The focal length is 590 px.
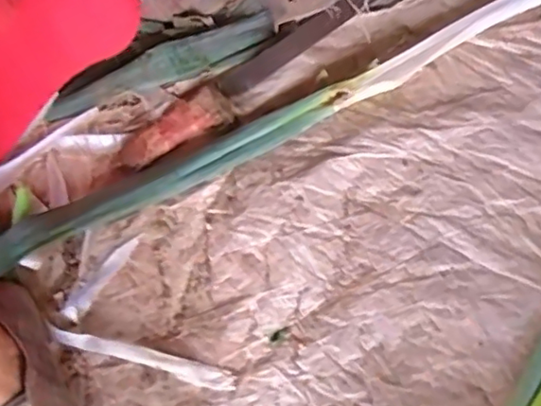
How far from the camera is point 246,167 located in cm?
63.1

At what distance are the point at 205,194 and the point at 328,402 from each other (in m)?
0.239

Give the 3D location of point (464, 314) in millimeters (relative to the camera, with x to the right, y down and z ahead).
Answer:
(184, 106, 573)

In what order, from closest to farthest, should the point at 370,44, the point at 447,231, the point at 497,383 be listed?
1. the point at 497,383
2. the point at 447,231
3. the point at 370,44

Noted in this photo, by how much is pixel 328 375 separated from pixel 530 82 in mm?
402

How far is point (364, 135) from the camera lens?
0.652 metres

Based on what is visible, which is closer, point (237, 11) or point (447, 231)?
point (447, 231)

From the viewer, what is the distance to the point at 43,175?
616 millimetres

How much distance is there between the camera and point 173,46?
2.145 feet

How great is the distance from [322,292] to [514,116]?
0.971ft

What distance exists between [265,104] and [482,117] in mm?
238

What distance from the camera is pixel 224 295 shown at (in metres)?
0.580

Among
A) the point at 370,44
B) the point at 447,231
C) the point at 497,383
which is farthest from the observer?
the point at 370,44

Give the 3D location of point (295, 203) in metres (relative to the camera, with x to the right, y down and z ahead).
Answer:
(0.026, 0.000, 0.614)

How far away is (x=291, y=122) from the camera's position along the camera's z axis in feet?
2.121

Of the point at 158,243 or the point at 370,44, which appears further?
the point at 370,44

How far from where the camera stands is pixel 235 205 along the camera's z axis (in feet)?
2.018

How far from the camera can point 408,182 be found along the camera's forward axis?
0.631 m

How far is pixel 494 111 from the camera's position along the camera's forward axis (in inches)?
26.13

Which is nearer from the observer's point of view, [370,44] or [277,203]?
[277,203]

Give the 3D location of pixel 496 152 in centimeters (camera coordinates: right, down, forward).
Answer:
(24.1, -5.4, 64.9)

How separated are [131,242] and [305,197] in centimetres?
18.4

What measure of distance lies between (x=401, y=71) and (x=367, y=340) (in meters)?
0.300
